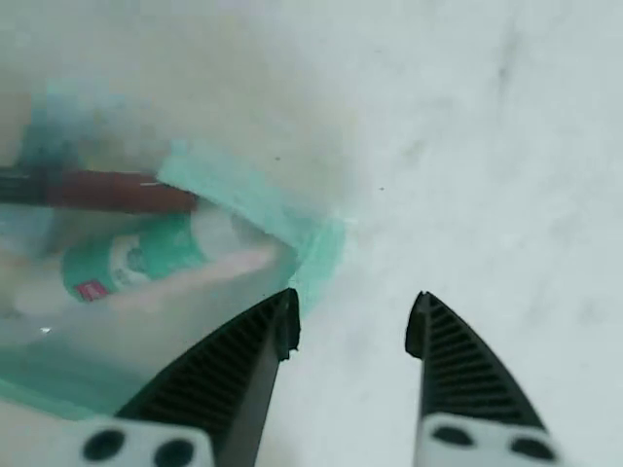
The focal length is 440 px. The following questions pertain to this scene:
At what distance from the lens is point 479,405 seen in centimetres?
8.2

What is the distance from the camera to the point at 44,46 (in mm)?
148

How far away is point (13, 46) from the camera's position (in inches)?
5.79

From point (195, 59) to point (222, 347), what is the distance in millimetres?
101

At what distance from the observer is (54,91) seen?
0.508ft

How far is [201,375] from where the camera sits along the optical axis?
0.090 metres

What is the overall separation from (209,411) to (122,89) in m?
0.121

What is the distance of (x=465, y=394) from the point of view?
0.276ft

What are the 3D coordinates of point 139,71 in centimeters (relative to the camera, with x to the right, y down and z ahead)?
(-6.2, -5.6, 15.2)

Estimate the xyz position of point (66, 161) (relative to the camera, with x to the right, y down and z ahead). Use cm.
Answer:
(-9.5, -2.7, 16.6)

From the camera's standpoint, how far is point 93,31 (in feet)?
0.479

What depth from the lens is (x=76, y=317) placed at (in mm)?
199

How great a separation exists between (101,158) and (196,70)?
5.0 centimetres

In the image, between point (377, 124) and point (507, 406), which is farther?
point (377, 124)

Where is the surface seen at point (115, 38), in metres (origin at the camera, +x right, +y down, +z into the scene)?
(-0.068, -0.065, 0.147)

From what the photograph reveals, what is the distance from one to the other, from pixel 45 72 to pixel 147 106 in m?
0.035

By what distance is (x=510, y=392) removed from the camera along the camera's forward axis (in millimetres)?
86

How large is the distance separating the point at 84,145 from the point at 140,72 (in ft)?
0.119
